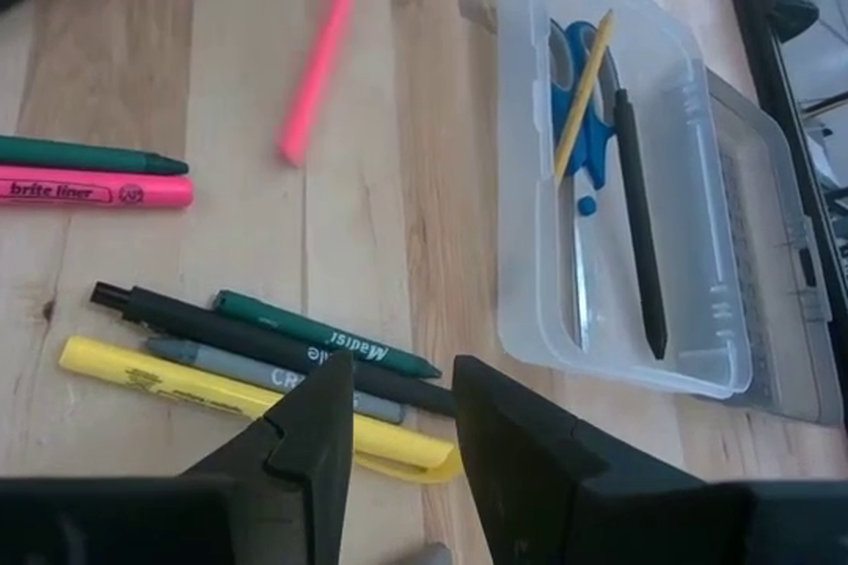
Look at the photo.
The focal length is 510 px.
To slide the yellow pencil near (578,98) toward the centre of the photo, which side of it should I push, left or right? right
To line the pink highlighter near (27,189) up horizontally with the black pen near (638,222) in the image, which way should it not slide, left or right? left
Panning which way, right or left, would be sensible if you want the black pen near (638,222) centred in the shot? right
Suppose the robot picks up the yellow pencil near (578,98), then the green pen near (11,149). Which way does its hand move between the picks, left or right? left
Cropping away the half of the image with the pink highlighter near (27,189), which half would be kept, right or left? right
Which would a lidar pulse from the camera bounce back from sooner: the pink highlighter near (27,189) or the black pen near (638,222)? the pink highlighter
